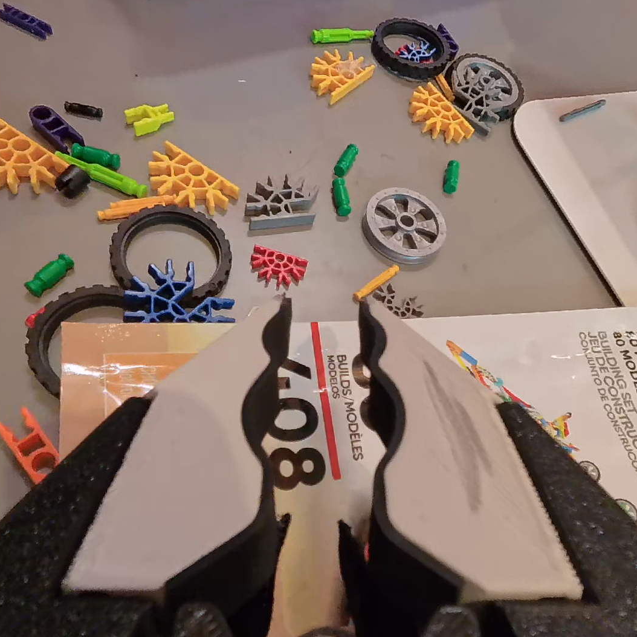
Of the spot at (472, 332) and the spot at (116, 440), is the latter farther from the camera?
(A) No
(B) Yes
A
How far off is the spot at (306, 608) from whoever took this picture?
(A) 6 in
(B) 3 in
(C) 2 in
(D) 1 in
A
Guess how far the spot at (261, 352) is from the lens.
(A) 4 in
(B) 9 in
A
what depth is the spot at (200, 165) at
(A) 2 in
(B) 18 in
(C) 4 in
(D) 8 in
D
depth of the spot at (309, 16)
(A) 25 in
(B) 11 in
B
Where along the depth axis is the spot at (588, 93), counting from the camera?
(A) 7 in
(B) 4 in
(C) 12 in
C
What's the spatial distance between the spot at (588, 93) and the spot at (472, 332)?
(A) 8 in
(B) 3 in
(C) 5 in
A
